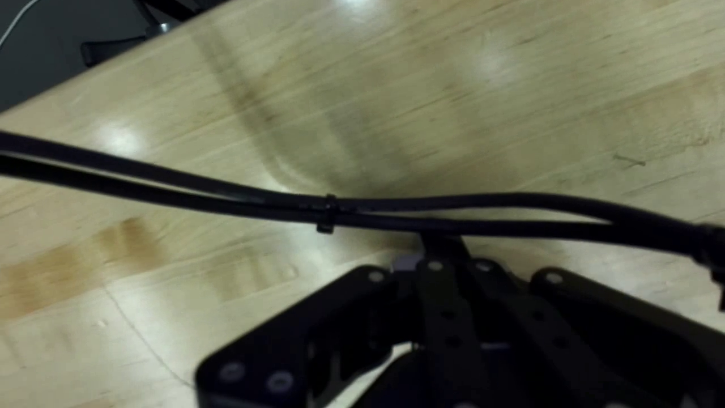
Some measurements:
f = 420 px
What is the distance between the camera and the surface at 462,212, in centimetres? 17.1 centimetres
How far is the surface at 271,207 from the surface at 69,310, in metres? 0.141 metres
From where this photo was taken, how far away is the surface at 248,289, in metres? 0.191 metres
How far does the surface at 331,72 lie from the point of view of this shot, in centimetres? 17.5 centimetres
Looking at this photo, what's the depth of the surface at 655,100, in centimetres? 15.4 centimetres
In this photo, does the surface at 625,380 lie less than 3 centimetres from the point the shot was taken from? no
